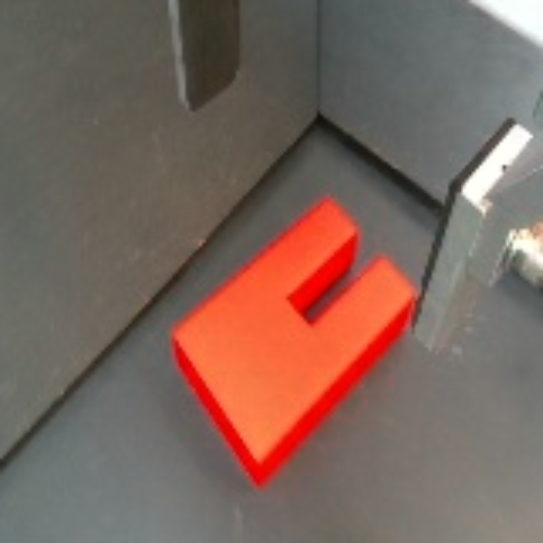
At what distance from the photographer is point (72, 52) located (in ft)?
0.805

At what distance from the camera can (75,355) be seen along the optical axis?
24.7cm

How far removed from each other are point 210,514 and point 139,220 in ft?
0.369

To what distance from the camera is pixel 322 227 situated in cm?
27.3

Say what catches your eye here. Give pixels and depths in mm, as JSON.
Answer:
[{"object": "red block", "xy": [295, 352], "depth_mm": 238}]

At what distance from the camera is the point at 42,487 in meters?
0.231

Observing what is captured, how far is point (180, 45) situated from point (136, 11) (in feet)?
0.406

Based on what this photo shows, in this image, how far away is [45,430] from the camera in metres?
0.243

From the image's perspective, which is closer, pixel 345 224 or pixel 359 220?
pixel 345 224

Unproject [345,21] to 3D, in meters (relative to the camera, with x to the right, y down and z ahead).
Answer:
(0.046, -0.115, 0.327)

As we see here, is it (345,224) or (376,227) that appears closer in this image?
(345,224)

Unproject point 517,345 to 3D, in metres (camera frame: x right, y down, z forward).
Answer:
(0.128, 0.029, 0.271)

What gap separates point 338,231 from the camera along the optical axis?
10.73 inches

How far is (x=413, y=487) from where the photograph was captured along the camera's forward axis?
0.235m

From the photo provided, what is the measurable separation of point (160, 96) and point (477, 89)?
0.172 meters

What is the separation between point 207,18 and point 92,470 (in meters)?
0.158

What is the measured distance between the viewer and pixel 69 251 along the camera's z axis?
245 mm

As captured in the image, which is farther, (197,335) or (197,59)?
(197,335)
